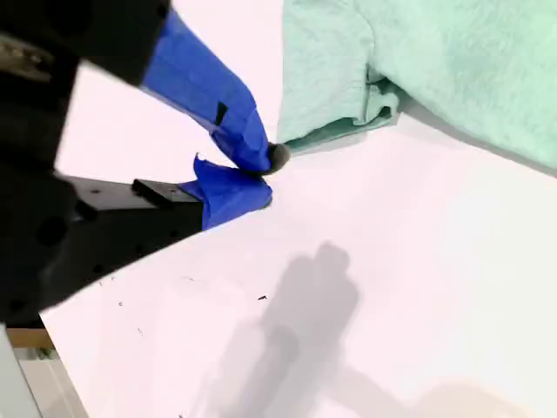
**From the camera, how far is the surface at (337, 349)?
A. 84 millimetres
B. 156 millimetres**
B

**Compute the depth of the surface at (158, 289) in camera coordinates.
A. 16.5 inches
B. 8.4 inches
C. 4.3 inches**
B

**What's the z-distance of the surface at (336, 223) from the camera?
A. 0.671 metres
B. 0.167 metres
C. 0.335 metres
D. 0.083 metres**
B

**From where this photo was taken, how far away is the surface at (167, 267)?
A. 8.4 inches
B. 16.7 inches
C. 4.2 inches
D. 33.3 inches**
A

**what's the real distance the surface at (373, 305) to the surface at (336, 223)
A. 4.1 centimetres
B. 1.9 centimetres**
A

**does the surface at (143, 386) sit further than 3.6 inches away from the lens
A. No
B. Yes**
B

